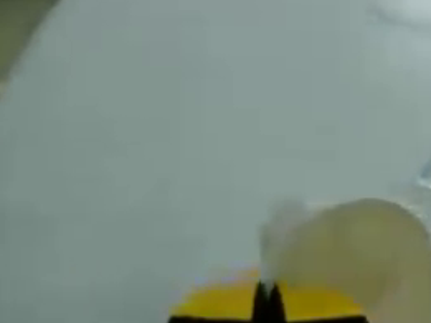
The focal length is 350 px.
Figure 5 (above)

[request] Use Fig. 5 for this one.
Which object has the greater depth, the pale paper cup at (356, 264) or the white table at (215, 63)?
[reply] white table
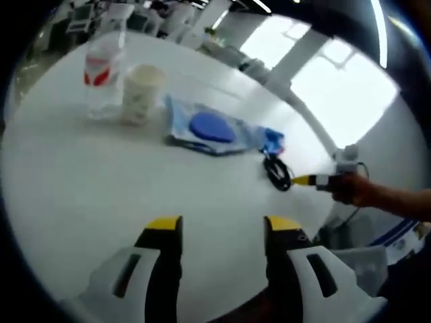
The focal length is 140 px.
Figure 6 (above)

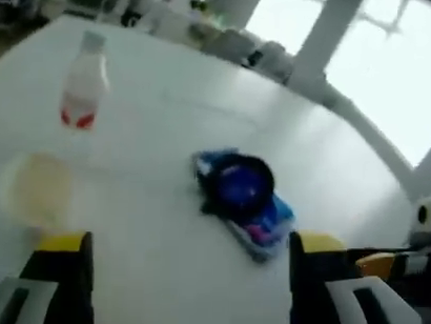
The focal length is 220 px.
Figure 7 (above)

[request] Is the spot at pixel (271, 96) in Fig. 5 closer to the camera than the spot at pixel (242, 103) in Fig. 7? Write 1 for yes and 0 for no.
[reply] 1
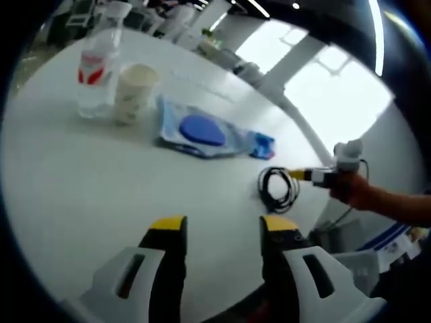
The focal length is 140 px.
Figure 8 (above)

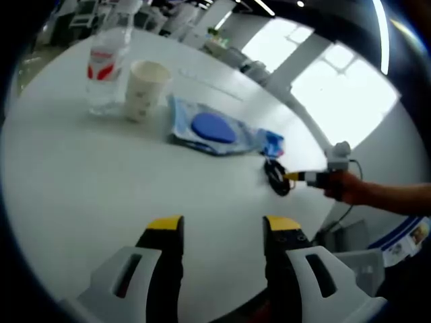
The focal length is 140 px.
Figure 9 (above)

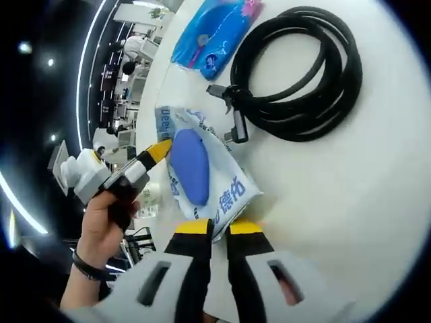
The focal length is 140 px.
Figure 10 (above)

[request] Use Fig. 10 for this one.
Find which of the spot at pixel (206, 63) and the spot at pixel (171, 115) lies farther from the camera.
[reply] spot at pixel (171, 115)
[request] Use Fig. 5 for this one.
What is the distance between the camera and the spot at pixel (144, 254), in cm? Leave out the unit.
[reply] 21.6
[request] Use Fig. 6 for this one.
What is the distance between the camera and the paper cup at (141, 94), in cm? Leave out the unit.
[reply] 15.0
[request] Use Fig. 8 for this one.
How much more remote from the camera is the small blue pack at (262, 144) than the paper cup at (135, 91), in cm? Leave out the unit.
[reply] 27.6
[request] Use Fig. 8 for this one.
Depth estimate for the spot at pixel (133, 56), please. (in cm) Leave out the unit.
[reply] 31.6
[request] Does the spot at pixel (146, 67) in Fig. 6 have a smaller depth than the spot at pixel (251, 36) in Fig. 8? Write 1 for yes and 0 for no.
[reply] 1
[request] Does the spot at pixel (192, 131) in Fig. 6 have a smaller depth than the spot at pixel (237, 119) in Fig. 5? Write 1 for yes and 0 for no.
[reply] 1
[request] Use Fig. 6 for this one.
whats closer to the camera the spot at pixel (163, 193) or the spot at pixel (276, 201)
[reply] spot at pixel (163, 193)
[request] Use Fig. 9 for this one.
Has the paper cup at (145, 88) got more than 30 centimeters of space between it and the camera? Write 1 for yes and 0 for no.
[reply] 0
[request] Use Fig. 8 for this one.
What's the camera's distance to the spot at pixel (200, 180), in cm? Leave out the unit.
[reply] 22.5
